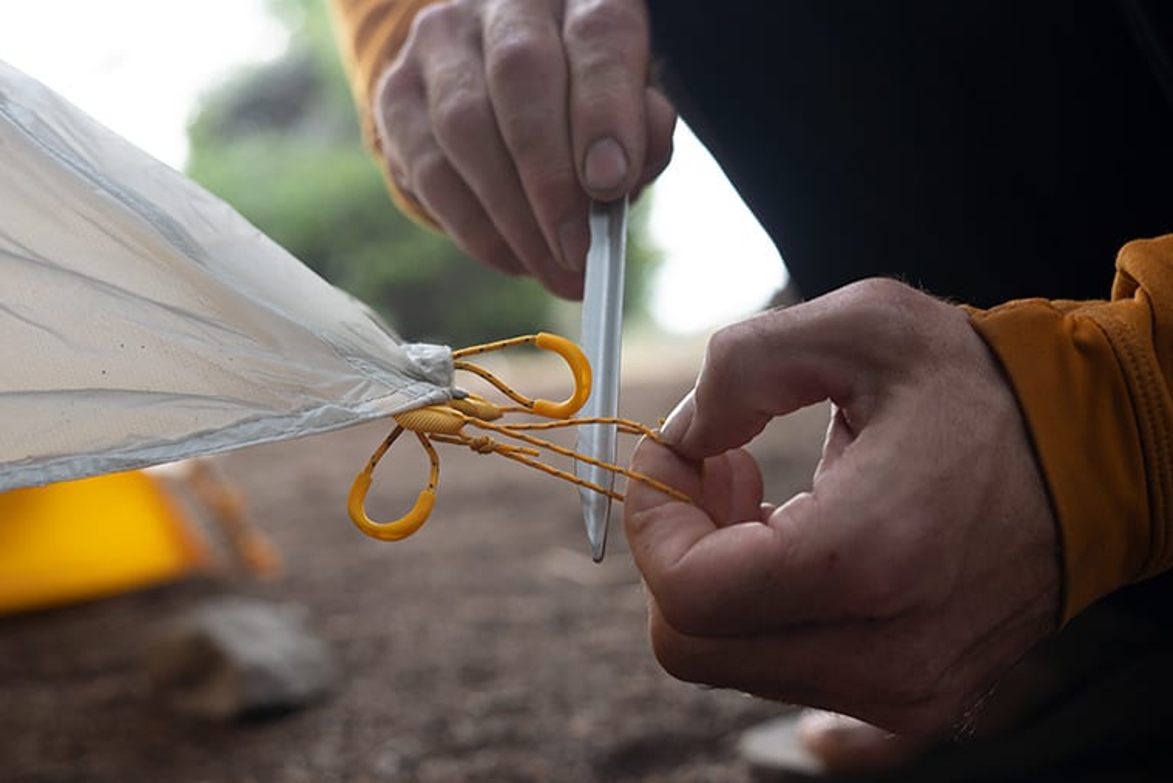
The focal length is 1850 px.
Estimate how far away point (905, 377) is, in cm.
45.3
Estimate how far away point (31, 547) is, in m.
1.140
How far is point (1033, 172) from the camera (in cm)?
68.4
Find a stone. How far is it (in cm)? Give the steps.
Pixel: (238, 661)
Opposite edges: (145, 661), (332, 660)
Apparent size = √((332 - 145)² + (661 - 660)²) = 187 px
Actual size ≈ 9.8 cm
Distance from the camera = focal length × actual size / apparent size = 1850 × 9.8 / 187 = 97.0 cm
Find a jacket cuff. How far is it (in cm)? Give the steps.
Pixel: (1078, 439)
Opposite edges: (1037, 300), (1118, 587)
Apparent size = √((1118 - 1037)² + (587 - 300)²) = 298 px
Actual size ≈ 7.4 cm
Distance from the camera = focal length × actual size / apparent size = 1850 × 7.4 / 298 = 45.9 cm
